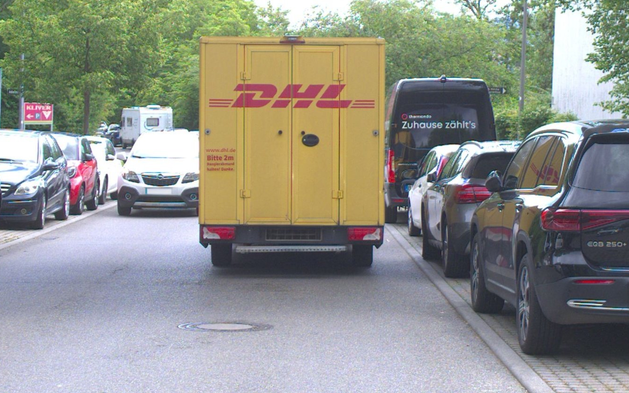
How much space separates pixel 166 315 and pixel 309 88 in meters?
4.23

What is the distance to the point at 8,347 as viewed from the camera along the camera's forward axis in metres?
12.0

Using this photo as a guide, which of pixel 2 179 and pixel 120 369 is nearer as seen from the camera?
pixel 120 369

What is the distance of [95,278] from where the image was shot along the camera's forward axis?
17.9 meters

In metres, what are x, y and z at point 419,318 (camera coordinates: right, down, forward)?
(0.92, 1.06, 14.06)

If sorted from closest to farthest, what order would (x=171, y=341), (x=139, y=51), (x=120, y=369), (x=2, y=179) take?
(x=120, y=369) → (x=171, y=341) → (x=2, y=179) → (x=139, y=51)

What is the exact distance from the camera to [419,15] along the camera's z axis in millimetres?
51476

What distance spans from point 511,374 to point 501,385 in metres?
0.39

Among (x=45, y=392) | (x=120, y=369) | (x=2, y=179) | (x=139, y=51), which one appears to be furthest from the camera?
(x=139, y=51)

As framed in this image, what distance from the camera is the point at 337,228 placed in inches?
693

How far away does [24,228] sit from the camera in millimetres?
26147

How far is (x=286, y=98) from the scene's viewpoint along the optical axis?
17.5 meters

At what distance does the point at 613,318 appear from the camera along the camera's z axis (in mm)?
10509

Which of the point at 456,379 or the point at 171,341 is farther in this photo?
the point at 171,341

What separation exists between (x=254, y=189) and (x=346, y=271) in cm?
190

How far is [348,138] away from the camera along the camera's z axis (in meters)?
17.6

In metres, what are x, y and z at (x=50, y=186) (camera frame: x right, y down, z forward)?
(-4.30, -0.16, 26.09)

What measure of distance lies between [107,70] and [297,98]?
23353 millimetres

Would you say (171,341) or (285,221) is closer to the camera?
(171,341)

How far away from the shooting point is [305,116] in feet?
57.1

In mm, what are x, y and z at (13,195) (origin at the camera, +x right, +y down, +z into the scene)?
(-4378, -11, 23290)

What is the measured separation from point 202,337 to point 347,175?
17.5 feet

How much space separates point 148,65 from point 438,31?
1290 cm
